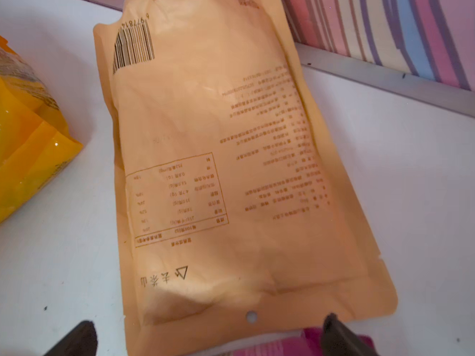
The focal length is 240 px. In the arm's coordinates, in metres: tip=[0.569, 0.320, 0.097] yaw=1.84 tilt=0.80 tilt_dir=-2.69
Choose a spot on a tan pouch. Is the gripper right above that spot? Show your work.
Tan pouch: at (217, 160)
Where the gripper would land: (222, 310)
Gap right in the picture ~ 0.001 m
Gap up in the picture ~ 0.095 m
Picture right, in the arm's axes = (cos(yaw), sin(yaw)) = (cos(1.84), sin(1.84)) = (-0.266, 0.964)
Picture up, in the arm's axes = (-sin(yaw), cos(yaw)) = (-0.964, -0.266)
Move = gap right * picture right + gap up * picture up = 0.001 * (-0.266, 0.964) + 0.095 * (-0.964, -0.266) = (-0.092, -0.024) m
Target = tip + move = (0.569, 0.320) + (-0.092, -0.024) = (0.477, 0.296) m
Length of the move = sqrt((-0.092)**2 + (-0.024)**2) = 0.095 m
Lined up (within 0.02 m)? 0.095 >= 0.02, so no
